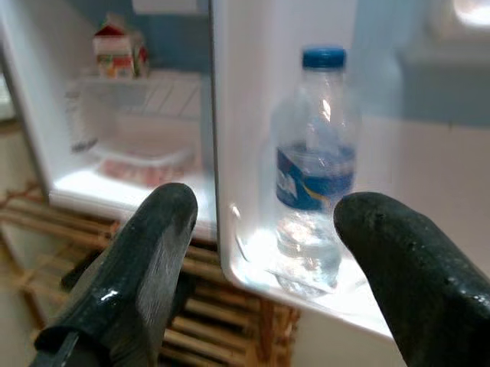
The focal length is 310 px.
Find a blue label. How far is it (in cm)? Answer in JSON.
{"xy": [303, 191], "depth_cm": 23.2}
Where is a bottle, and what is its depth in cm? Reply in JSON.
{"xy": [315, 122], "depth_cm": 21.6}
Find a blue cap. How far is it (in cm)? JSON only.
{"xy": [317, 57], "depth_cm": 19.4}
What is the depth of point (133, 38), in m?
0.504
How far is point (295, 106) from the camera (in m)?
0.226
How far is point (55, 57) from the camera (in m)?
0.501
